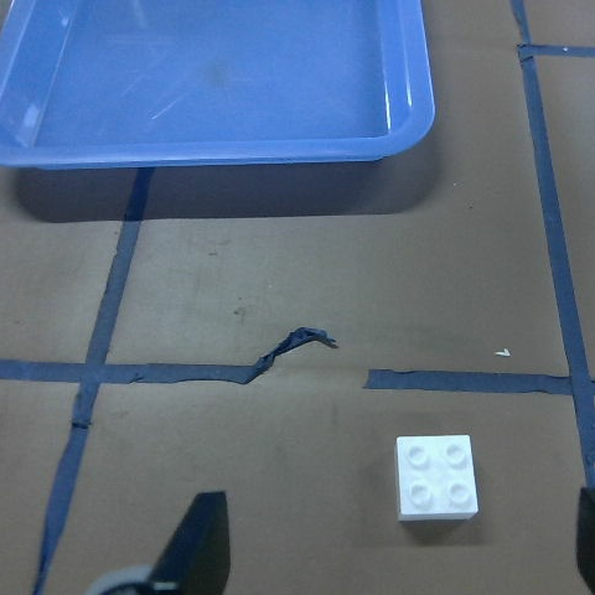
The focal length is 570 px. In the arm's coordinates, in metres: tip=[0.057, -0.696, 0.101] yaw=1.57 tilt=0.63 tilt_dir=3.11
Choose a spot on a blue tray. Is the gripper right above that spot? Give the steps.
Blue tray: at (97, 83)
Going straight down, the gripper lands at: (383, 553)
Gap right in the picture ≈ -0.179 m
Gap up in the picture ≈ 0.286 m
Picture right, in the arm's axes = (cos(yaw), sin(yaw)) = (cos(1.57), sin(1.57)) = (0.001, 1.000)
Picture up, in the arm's axes = (-sin(yaw), cos(yaw)) = (-1.000, 0.001)
Move = gap right · picture right + gap up · picture up = -0.179 · (0.001, 1.000) + 0.286 · (-1.000, 0.001) = (-0.286, -0.179) m
Goal = tip + move = (0.057, -0.696) + (-0.286, -0.179) = (-0.229, -0.875) m
Distance to move = √((-0.286)² + (-0.179)²) = 0.337 m
Lined up (within 0.02 m)? 0.337 ≥ 0.02, so no
